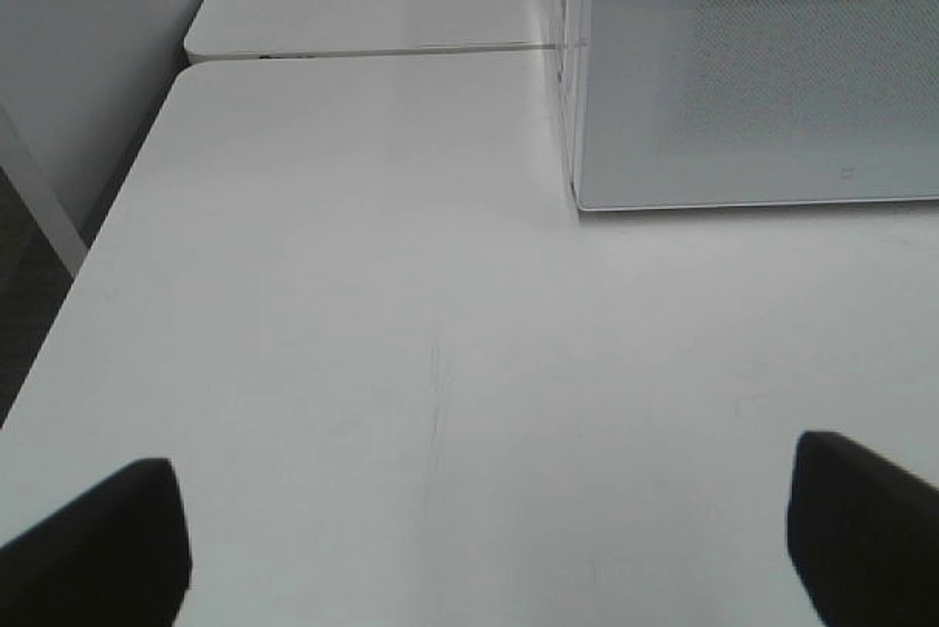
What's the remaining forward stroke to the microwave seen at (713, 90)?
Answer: ~36.6 centimetres
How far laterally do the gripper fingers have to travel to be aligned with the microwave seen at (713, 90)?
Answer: Right 13.6 centimetres
